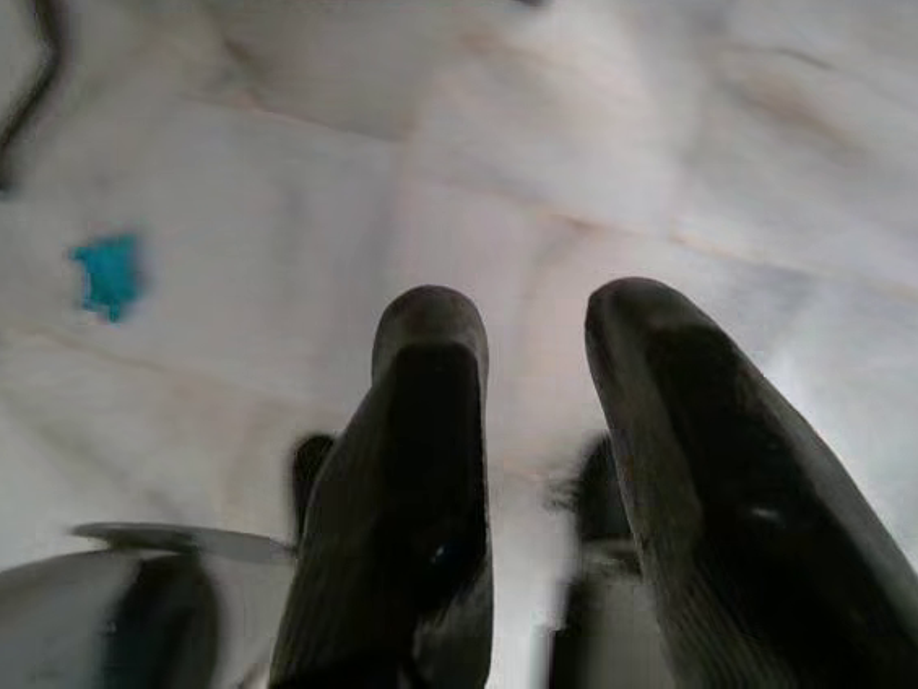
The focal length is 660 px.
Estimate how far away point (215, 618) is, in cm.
31.2
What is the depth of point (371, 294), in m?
0.65
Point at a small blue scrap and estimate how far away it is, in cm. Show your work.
Pixel: (111, 262)
Edge pixels: (83, 284), (139, 274)
Size in pixels = sqrt((139 - 83)^2 + (284 - 274)^2) = 57 px
Real size ≈ 6.7 cm
Distance from the camera = focal length * real size / size in pixels = 660 * 6.7 / 57 = 77.6 cm
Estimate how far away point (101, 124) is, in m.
0.82
